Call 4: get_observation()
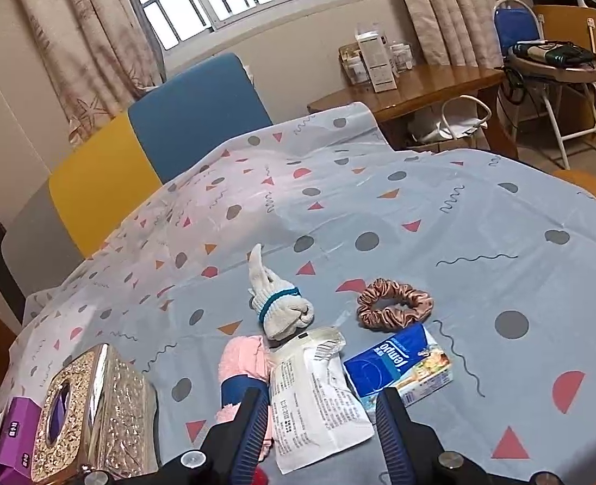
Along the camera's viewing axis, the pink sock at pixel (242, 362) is 29.3cm out.
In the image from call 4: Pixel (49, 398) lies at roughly 26.9cm from the camera.
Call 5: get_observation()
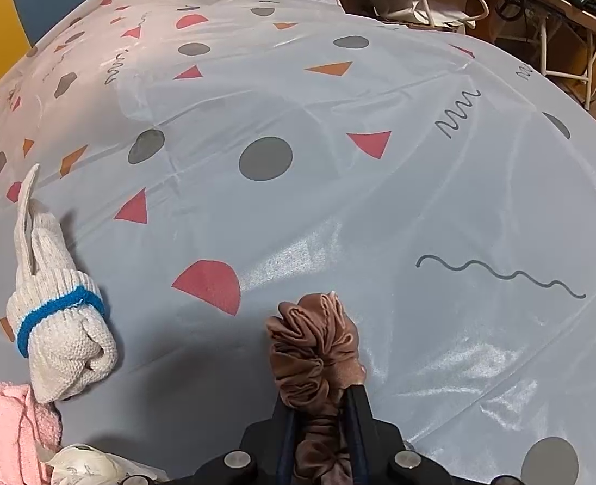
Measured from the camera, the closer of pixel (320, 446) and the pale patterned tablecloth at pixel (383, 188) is pixel (320, 446).
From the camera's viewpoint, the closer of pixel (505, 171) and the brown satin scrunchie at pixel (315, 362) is the brown satin scrunchie at pixel (315, 362).
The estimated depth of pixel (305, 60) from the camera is 25.2cm.
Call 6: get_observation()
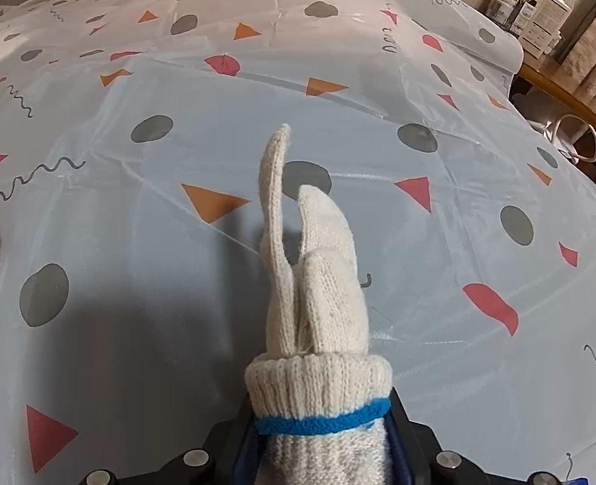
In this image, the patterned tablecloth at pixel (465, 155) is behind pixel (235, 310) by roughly 9.6cm.
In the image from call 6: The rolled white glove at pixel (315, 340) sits 8.6cm from the camera.
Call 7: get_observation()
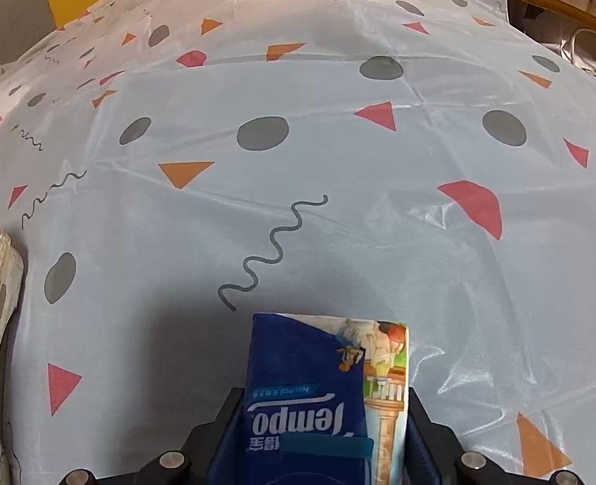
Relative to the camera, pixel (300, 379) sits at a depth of 9.4cm.
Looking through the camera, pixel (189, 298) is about 14.3cm away.
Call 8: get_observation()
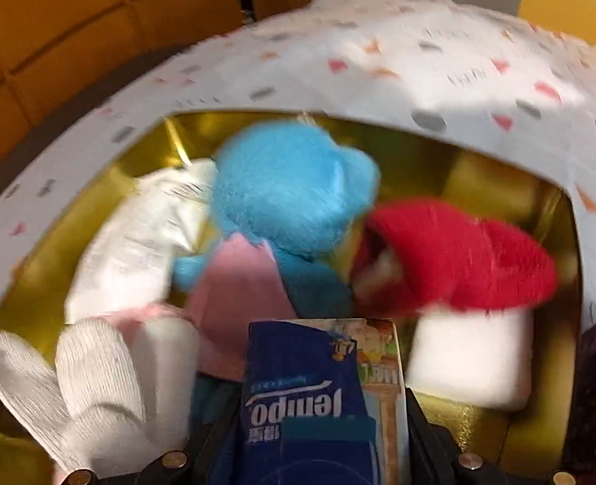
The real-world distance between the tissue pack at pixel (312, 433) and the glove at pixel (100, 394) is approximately 7.4cm.
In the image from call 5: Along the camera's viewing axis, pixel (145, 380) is 13.0cm out.
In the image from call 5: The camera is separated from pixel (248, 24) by 32.1cm.
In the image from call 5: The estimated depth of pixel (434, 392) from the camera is 11.2cm.
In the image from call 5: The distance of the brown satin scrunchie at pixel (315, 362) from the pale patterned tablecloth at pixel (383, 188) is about 10.1cm.
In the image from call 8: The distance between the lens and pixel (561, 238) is 12.5cm.
